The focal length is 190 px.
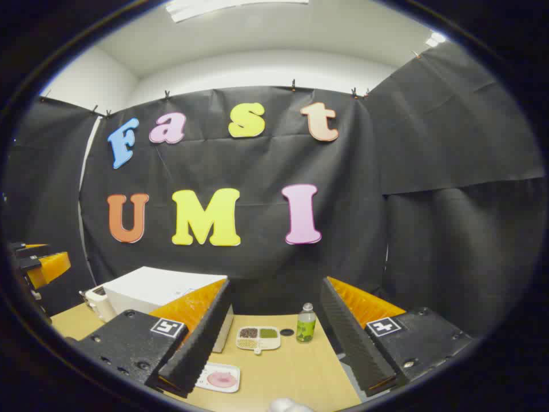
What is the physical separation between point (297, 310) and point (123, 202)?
121.0 centimetres

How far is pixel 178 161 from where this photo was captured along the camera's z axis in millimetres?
852

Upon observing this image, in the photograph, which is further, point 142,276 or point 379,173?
point 379,173

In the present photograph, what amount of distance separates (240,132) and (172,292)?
897 millimetres

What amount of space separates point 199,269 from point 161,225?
0.327 m

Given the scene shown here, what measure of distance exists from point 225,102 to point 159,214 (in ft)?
2.700

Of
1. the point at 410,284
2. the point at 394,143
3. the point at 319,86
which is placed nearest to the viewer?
the point at 410,284

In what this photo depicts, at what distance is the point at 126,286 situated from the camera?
0.435m

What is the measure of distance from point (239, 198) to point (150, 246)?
588mm

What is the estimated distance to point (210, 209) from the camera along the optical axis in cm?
86.1

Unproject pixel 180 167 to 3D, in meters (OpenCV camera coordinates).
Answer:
(-0.491, -0.229, 0.853)

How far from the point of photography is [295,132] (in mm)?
898

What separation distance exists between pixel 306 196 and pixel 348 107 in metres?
0.698

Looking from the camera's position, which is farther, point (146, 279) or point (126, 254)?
point (126, 254)

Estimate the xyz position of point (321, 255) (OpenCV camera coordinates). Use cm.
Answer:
(23.4, 27.6, 85.4)

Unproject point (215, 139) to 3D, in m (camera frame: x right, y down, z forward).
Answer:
(-0.313, -0.402, 0.886)

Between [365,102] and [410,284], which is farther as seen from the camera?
[365,102]

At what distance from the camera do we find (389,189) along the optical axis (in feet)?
2.637

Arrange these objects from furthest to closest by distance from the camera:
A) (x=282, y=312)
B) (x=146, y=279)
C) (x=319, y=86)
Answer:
(x=319, y=86) > (x=282, y=312) > (x=146, y=279)

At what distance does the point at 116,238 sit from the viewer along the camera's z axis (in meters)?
0.783

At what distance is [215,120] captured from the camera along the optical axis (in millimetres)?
892

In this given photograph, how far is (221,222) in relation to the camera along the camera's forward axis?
863mm

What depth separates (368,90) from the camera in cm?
90.5
